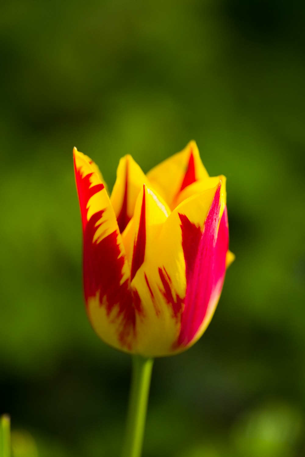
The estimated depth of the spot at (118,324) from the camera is 9 in.
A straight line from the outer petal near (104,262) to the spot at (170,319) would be 1 in long.
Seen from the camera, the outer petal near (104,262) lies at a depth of 9 in.
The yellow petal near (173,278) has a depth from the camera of 9 in.
